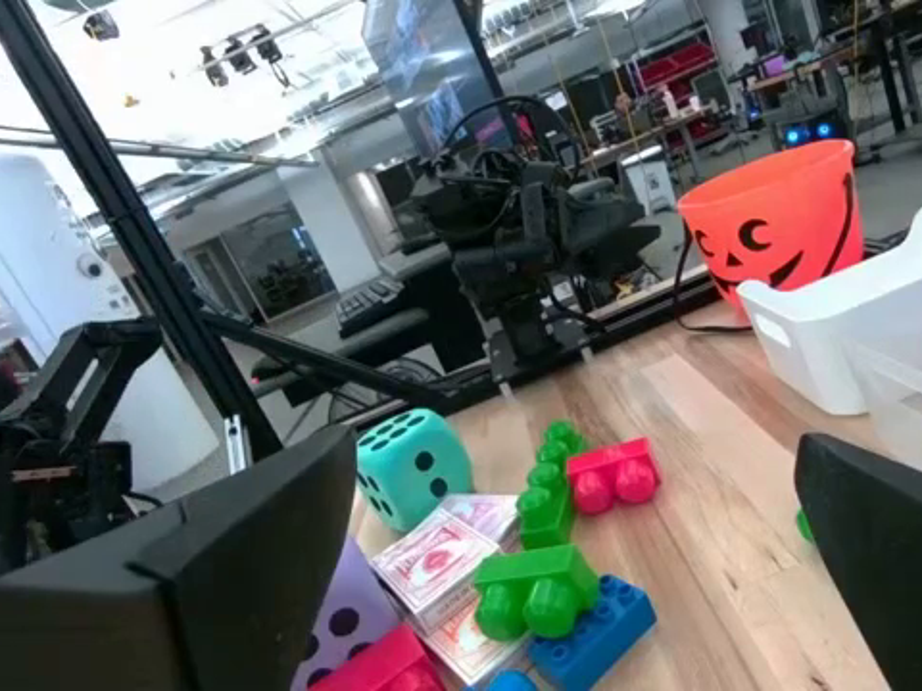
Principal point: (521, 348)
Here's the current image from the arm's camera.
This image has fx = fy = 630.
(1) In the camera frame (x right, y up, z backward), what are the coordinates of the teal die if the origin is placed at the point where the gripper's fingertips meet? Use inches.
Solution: -4.0, -2.7, -16.3
